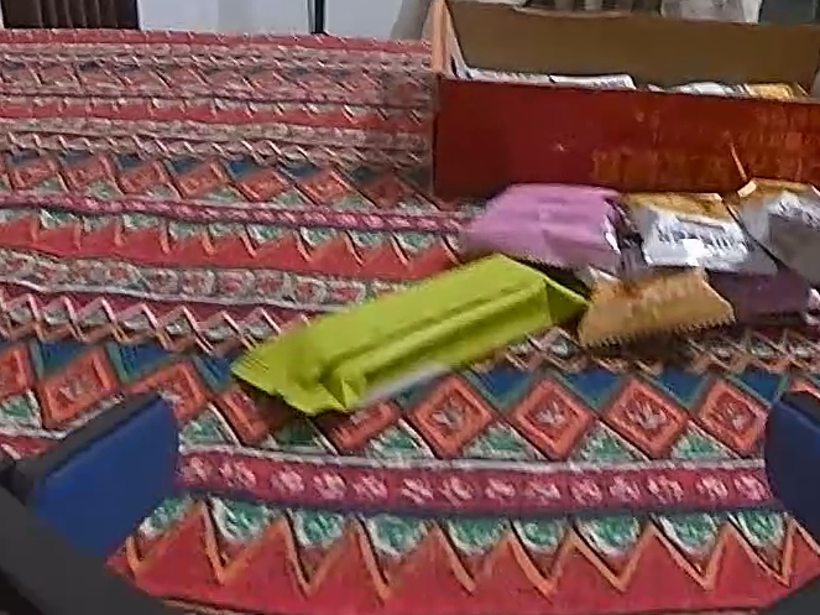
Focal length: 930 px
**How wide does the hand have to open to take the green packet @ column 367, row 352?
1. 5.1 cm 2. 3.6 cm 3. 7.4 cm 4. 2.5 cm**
2

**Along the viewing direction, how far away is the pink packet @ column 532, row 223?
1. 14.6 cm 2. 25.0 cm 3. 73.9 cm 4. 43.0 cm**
4

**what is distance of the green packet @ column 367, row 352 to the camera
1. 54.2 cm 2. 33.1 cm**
2

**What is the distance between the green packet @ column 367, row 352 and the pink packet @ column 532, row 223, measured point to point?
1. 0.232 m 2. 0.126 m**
2

